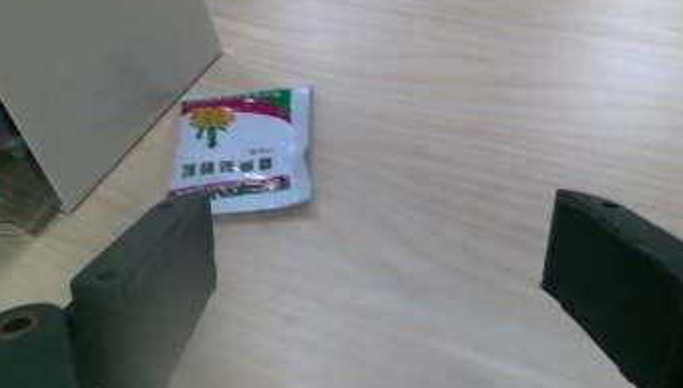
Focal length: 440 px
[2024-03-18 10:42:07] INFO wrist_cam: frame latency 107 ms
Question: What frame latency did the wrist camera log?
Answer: 107 ms

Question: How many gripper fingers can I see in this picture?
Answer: There are two gripper fingers.

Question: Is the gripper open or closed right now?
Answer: It's open

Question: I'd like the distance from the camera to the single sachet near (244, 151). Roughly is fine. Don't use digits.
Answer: twenty-one centimetres

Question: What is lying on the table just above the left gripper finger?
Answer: A small printed packet

